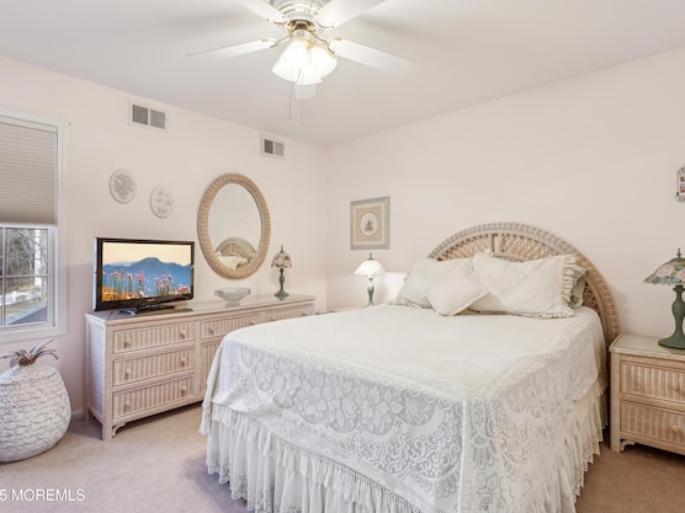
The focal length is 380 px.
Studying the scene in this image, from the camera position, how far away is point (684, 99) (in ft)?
8.00

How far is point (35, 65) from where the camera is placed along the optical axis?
2.76 metres

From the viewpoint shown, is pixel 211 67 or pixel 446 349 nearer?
pixel 446 349

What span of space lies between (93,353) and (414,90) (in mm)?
3236

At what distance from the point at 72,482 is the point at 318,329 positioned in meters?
1.58

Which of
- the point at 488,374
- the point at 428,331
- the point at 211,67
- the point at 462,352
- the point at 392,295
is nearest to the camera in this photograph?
the point at 488,374

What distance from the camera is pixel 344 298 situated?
4600 millimetres

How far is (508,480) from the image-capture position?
3.70ft

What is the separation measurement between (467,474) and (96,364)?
271 centimetres

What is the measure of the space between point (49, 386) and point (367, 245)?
9.86ft

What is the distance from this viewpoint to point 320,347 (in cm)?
175

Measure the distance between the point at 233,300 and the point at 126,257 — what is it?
93 cm

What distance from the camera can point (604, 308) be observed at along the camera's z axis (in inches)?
107

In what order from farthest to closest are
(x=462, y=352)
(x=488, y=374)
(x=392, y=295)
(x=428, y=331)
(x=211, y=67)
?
(x=392, y=295), (x=211, y=67), (x=428, y=331), (x=462, y=352), (x=488, y=374)

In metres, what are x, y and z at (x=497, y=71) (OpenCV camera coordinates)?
(1.16, -1.39, 2.78)

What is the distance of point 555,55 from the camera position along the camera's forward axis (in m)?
2.54

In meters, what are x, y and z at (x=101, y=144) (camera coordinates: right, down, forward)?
(-1.92, -0.90, 3.07)

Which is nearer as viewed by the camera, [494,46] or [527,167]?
[494,46]

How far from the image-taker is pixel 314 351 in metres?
1.71

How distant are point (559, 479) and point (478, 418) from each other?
2.63ft

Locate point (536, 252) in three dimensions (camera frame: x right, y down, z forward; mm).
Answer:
(1608, -31, 3045)

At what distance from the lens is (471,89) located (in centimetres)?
308

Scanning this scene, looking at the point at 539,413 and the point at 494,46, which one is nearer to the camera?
the point at 539,413
